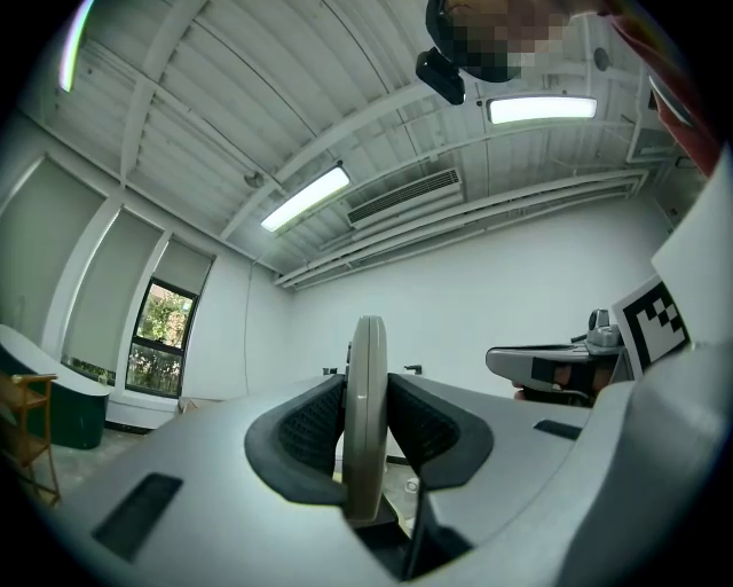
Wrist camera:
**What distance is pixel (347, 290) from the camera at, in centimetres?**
Pixel (347, 290) sits about 298.7 centimetres away.

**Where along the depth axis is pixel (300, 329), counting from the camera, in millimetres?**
The camera is 3239 millimetres from pixel (300, 329).

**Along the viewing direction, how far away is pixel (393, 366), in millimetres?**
The depth is 2084 millimetres.

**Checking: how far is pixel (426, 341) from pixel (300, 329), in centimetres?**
Roughly 236.3 centimetres.

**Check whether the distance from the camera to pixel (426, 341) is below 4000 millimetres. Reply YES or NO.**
YES

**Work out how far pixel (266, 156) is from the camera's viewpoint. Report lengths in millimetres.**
Around 1519 millimetres.

